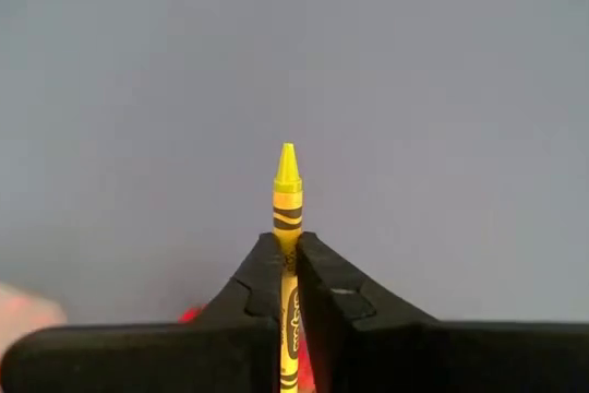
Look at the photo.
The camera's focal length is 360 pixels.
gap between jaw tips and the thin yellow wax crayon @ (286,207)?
roughly 0.8in

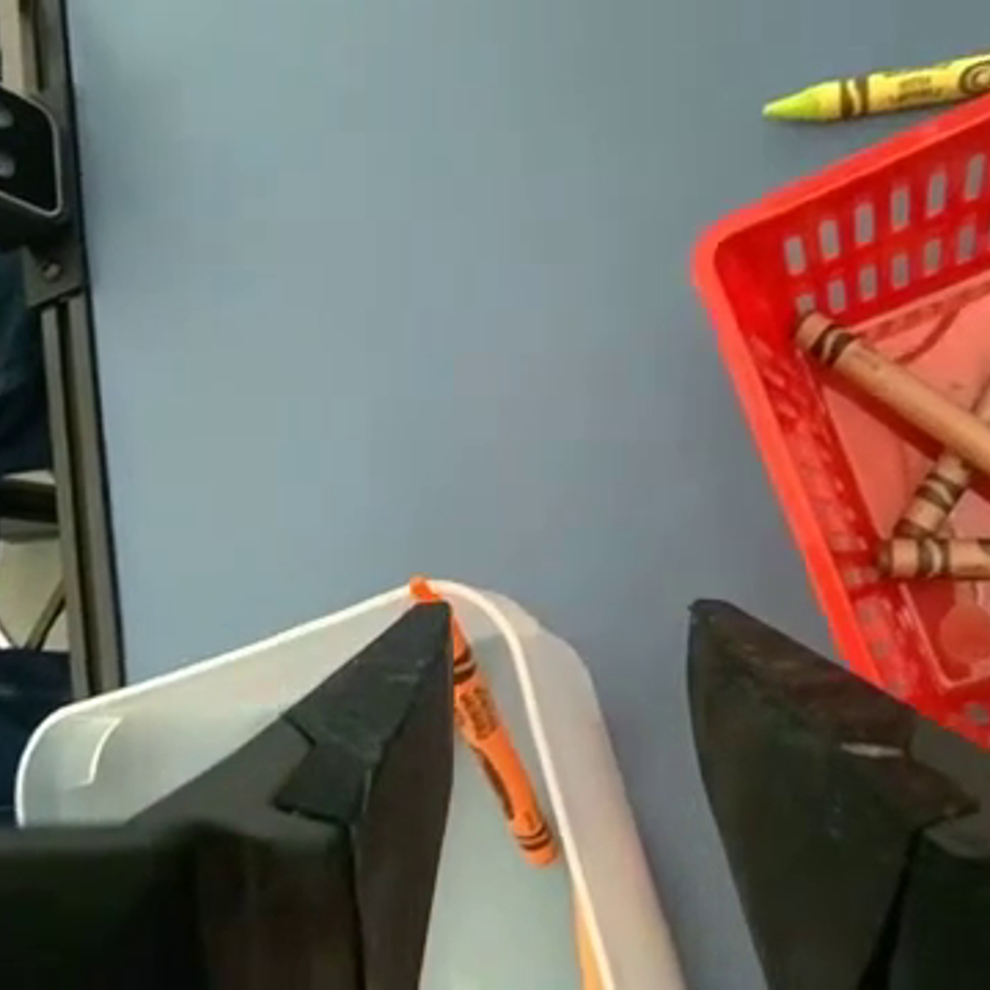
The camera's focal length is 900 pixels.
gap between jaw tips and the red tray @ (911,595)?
roughly 4.8in

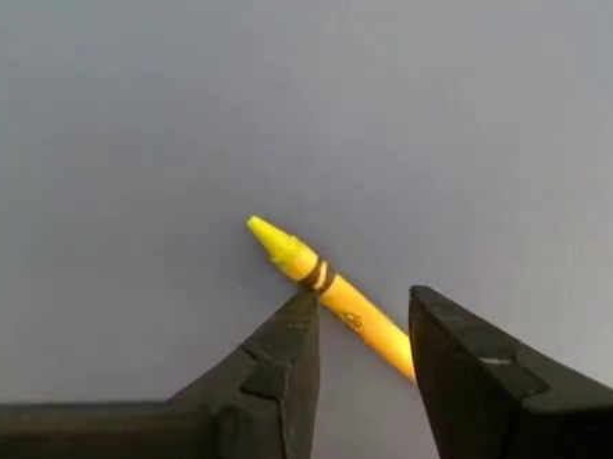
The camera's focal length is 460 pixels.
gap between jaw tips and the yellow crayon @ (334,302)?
roughly 0.5in

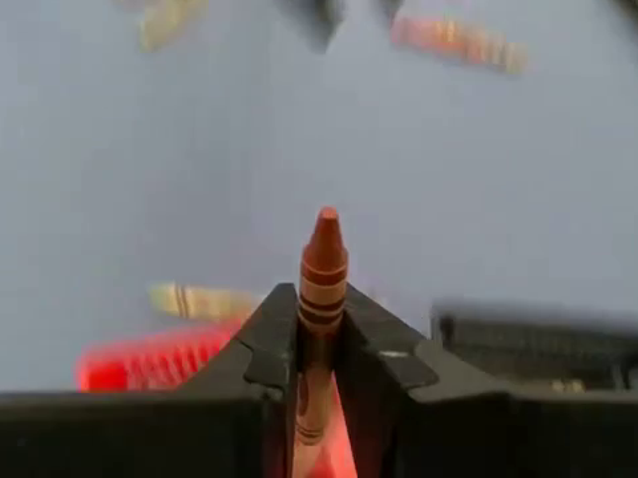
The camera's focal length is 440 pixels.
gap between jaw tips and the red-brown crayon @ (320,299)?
roughly 1.0in

